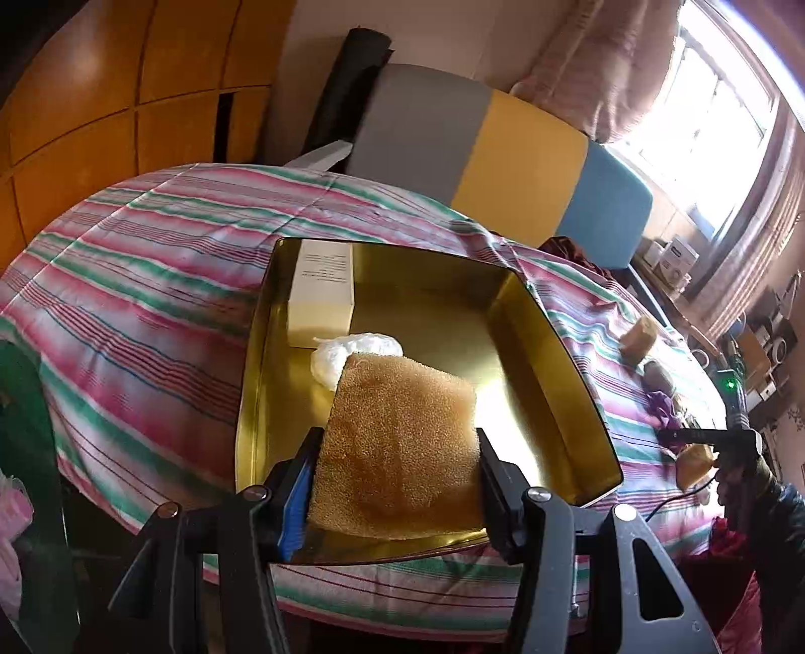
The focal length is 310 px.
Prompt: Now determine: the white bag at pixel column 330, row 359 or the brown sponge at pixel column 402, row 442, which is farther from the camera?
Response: The white bag is the more distant one.

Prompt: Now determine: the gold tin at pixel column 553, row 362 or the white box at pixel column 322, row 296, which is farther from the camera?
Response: The gold tin is the more distant one.

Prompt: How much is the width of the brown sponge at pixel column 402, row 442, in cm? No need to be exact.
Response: I'd estimate 5 centimeters.

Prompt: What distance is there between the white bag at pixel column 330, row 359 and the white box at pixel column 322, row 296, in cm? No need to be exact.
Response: I'd say 5 centimeters.

